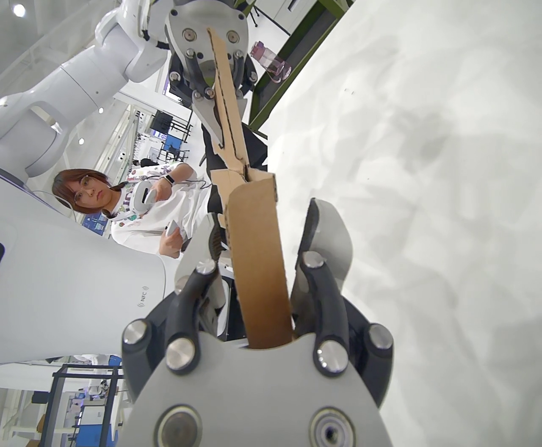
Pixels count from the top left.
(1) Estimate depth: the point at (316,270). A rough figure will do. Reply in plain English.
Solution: The camera is separated from the point at (316,270) by 8 centimetres.
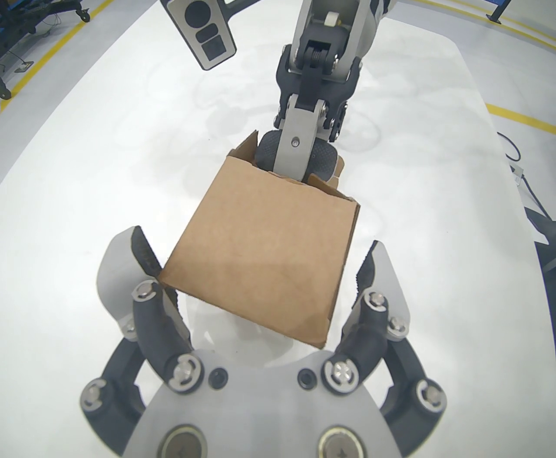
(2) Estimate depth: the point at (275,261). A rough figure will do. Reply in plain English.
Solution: The camera is separated from the point at (275,261) by 10 centimetres.
